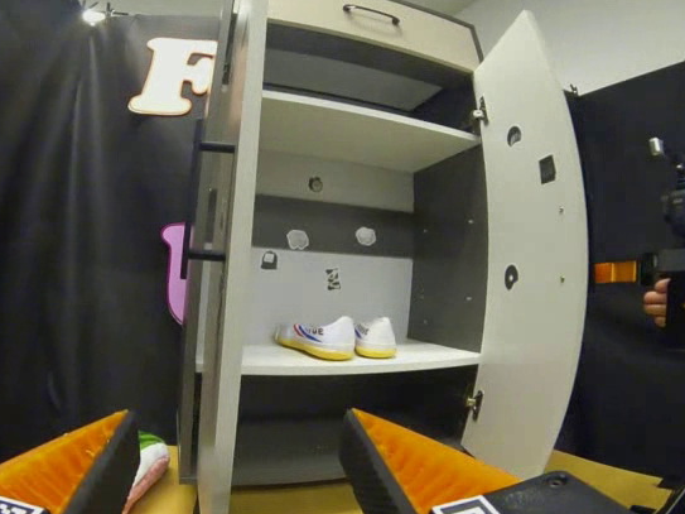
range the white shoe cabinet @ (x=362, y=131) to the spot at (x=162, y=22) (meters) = 0.825
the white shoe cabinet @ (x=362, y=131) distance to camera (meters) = 0.716
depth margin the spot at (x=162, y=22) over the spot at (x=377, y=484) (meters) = 0.844
